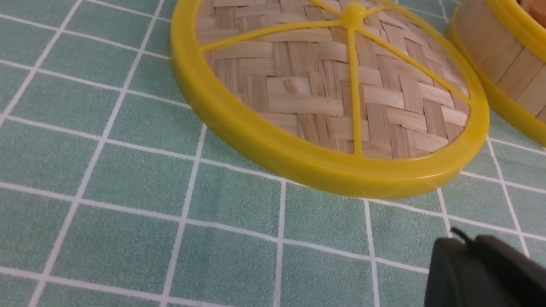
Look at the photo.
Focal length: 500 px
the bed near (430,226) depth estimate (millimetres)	No bed in view.
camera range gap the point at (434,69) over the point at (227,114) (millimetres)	73
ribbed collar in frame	No.
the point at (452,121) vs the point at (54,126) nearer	point at (54,126)
